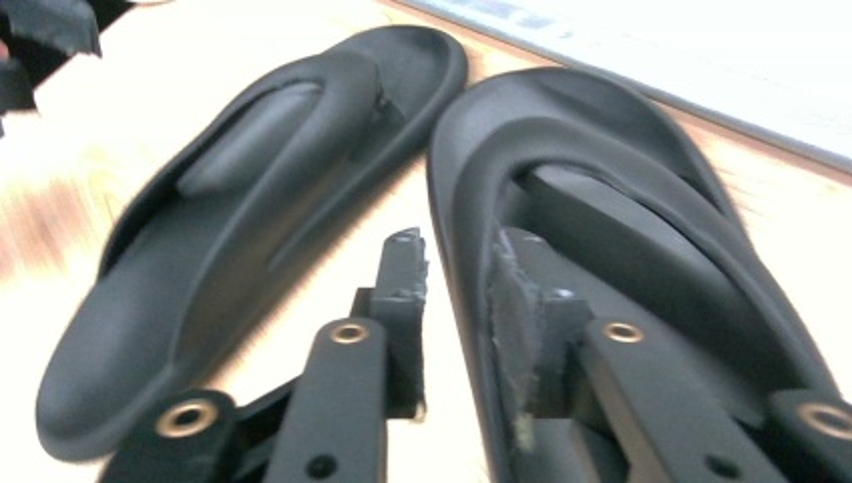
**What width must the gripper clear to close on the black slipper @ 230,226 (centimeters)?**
8.4 centimeters.

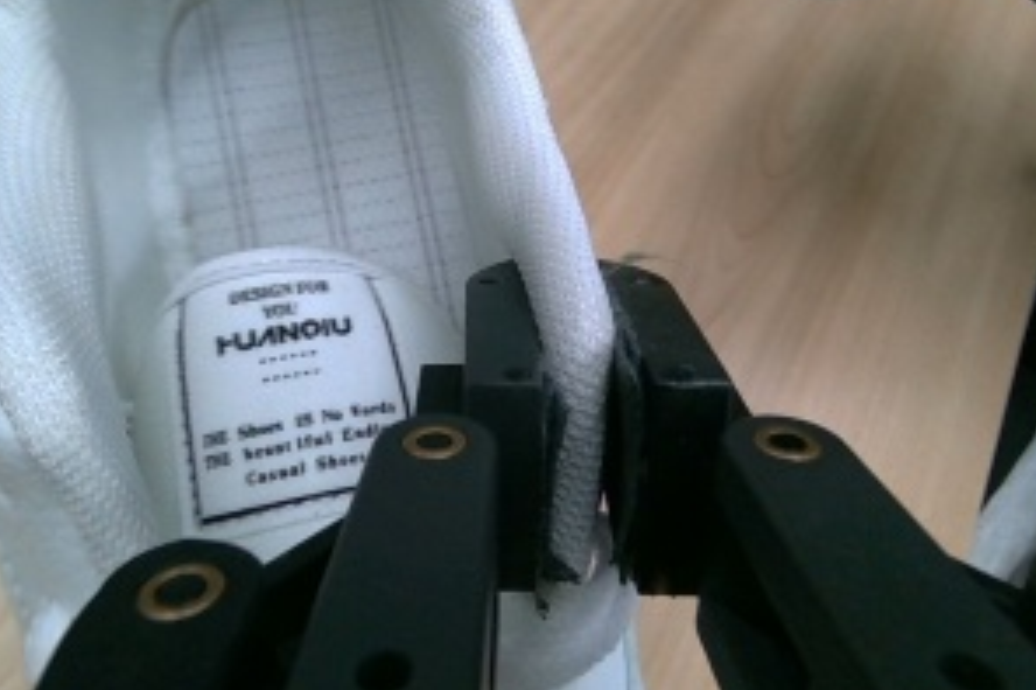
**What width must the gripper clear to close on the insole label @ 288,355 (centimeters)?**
3.0 centimeters.

